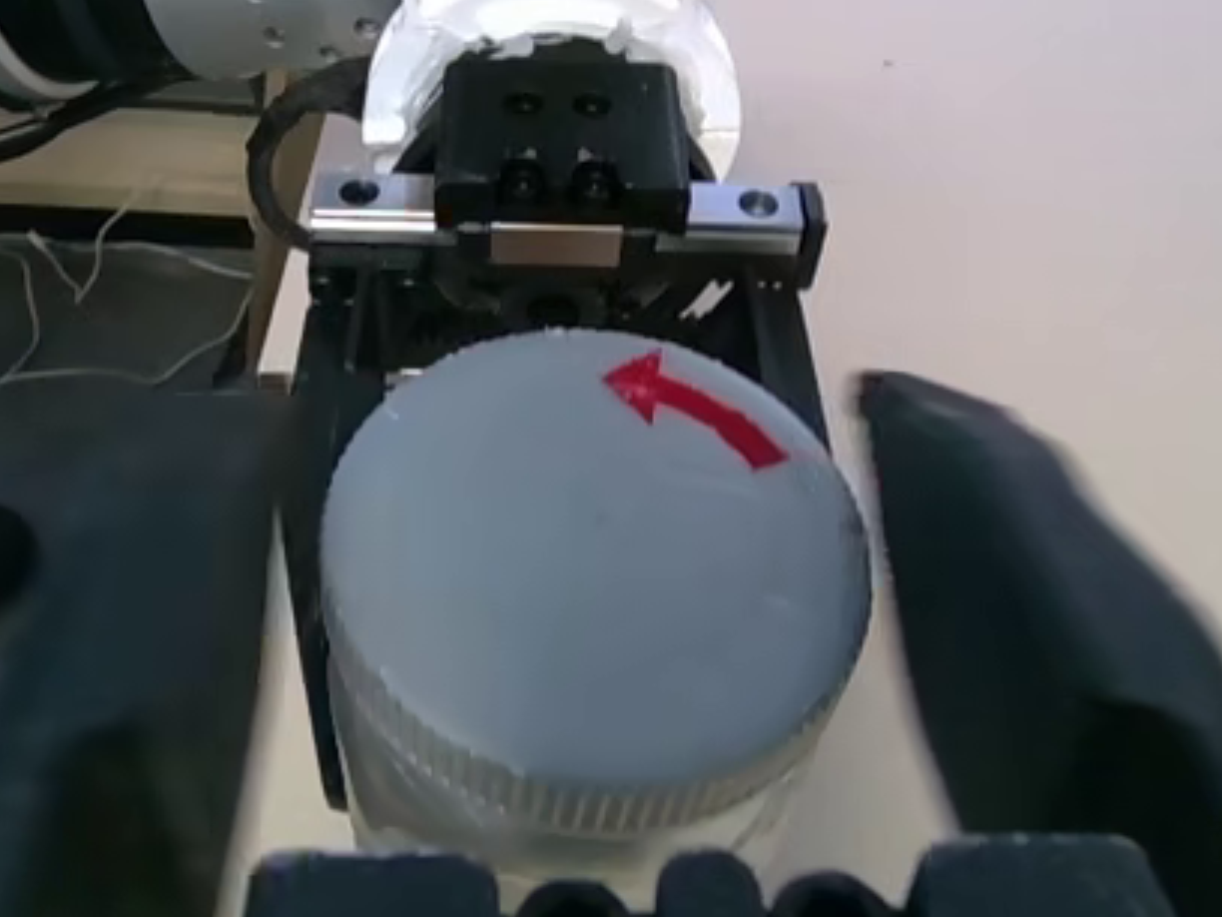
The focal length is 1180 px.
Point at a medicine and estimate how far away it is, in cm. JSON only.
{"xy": [597, 579], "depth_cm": 10.5}
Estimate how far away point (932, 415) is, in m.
0.109
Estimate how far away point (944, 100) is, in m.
0.487
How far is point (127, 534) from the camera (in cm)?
9.1
